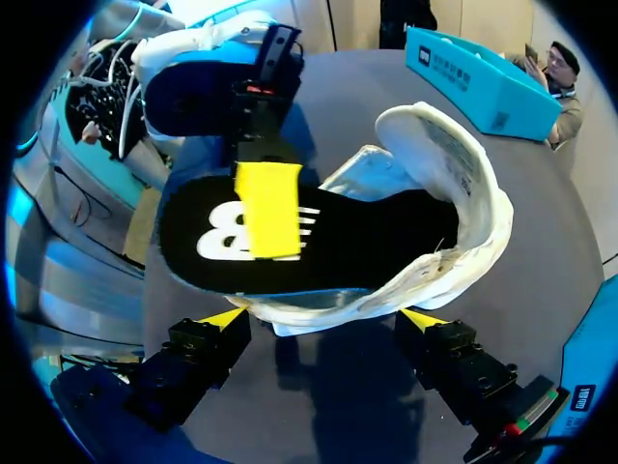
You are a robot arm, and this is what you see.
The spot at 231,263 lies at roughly 0.075 m from the camera.
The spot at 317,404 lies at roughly 0.152 m from the camera.
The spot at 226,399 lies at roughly 0.159 m from the camera.
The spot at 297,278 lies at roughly 0.085 m from the camera.
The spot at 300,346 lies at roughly 0.180 m from the camera.
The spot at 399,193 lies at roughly 0.132 m from the camera.
